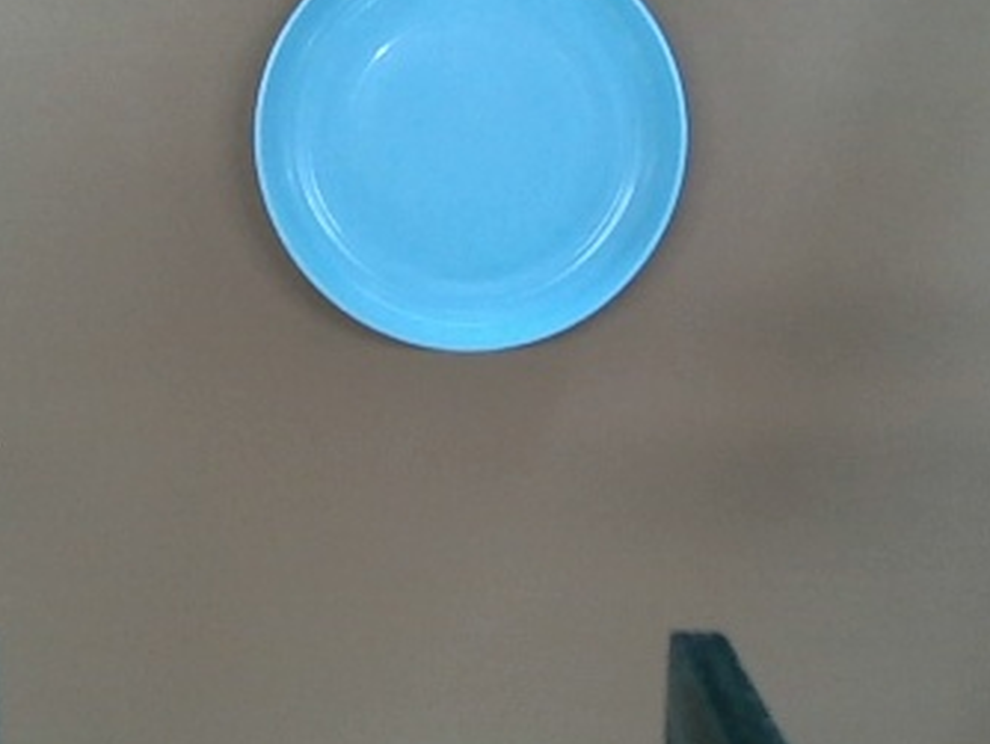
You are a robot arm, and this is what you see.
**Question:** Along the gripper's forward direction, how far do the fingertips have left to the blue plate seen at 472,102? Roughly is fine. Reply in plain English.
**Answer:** Around 15 inches forward.

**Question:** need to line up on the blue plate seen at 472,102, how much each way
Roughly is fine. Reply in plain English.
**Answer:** Adjust 2 inches right and 3 inches up.

